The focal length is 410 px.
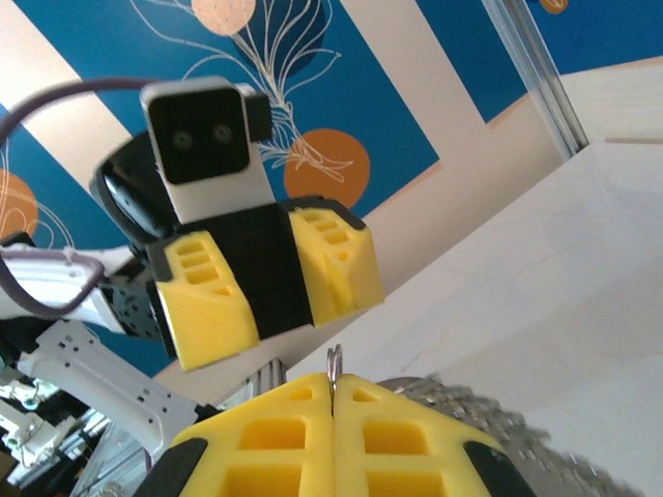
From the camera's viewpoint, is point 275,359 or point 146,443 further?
point 275,359

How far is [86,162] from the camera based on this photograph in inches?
26.82

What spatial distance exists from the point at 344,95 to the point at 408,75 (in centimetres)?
12.1

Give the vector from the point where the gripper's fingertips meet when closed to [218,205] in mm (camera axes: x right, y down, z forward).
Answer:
(-57, -55, 110)

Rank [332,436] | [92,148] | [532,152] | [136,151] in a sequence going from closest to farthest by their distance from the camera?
1. [332,436]
2. [136,151]
3. [92,148]
4. [532,152]

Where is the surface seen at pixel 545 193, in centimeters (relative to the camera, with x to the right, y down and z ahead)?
(37.3, -9.6, 69.8)

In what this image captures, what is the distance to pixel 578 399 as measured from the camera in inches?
14.91

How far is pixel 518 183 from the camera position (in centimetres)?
80.6

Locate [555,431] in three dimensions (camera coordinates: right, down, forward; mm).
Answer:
(207, 167, 368)

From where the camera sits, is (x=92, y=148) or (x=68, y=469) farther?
(x=68, y=469)

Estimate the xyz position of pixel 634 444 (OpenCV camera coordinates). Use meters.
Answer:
(0.244, 0.157, 0.323)

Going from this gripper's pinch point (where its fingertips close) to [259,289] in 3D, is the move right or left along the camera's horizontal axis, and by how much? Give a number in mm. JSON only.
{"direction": "left", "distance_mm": 37}

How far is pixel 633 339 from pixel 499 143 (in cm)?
48.4

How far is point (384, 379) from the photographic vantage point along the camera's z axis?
1.874ft

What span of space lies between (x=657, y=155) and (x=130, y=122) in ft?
2.69

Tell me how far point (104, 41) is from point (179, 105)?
60.7 centimetres

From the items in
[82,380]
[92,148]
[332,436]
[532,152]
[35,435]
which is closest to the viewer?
[332,436]

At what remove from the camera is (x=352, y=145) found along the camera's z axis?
73.7cm

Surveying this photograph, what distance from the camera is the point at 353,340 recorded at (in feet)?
2.31

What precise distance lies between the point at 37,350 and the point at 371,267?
0.42 m

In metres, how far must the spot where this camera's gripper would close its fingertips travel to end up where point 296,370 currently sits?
0.68

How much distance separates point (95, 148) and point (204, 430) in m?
0.74

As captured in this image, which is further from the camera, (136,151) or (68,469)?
(68,469)

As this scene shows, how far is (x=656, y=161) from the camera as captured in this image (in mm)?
582

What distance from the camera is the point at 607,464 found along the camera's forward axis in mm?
323

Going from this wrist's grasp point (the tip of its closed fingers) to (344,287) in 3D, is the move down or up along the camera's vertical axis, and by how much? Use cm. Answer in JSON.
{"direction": "up", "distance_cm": 2.0}

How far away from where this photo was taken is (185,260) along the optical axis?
15.8 cm
